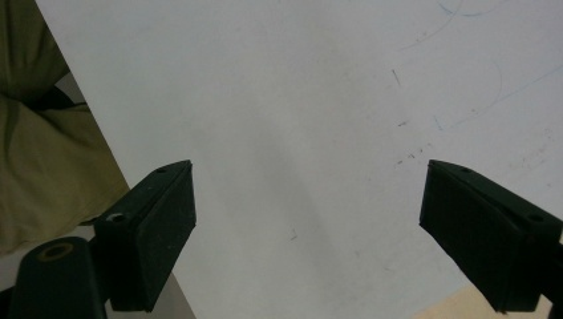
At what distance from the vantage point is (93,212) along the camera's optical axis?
381mm

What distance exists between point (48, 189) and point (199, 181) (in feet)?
0.79

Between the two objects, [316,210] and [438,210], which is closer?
[438,210]

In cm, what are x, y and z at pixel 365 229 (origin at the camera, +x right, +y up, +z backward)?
(6.9, -5.7, -23.6)

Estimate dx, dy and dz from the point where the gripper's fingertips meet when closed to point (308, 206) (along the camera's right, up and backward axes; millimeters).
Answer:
(14, -32, -123)

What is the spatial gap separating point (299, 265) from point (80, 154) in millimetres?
300

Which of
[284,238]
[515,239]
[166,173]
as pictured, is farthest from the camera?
[284,238]

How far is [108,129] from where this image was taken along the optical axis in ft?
0.77

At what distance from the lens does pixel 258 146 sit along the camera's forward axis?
23.6cm

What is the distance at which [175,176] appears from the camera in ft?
0.28

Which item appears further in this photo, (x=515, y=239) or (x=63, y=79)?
(x=63, y=79)

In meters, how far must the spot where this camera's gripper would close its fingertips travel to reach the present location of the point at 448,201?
0.05

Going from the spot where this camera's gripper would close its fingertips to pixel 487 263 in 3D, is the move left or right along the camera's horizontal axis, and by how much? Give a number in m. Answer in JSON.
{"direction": "right", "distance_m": 0.043}

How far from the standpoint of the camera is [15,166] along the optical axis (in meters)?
0.34

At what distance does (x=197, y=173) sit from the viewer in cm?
23.5

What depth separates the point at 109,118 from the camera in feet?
0.77

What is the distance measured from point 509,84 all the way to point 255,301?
0.28m

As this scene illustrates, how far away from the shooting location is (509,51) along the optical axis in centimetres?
24.4

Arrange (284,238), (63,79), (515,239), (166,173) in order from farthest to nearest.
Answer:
(63,79)
(284,238)
(166,173)
(515,239)

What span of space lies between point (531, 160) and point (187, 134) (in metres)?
0.29

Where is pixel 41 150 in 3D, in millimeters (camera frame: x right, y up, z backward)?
(-291, 10, -348)

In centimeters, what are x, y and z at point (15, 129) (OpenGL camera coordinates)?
(-33.4, 3.7, -36.0)

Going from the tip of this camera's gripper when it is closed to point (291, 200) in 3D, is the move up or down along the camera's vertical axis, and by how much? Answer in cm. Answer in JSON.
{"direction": "down", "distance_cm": 2.7}

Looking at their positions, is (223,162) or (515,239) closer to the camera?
(515,239)

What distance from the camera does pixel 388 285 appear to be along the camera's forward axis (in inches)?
9.24

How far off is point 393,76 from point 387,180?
3.42 inches

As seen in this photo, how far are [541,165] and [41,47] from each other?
0.60 metres
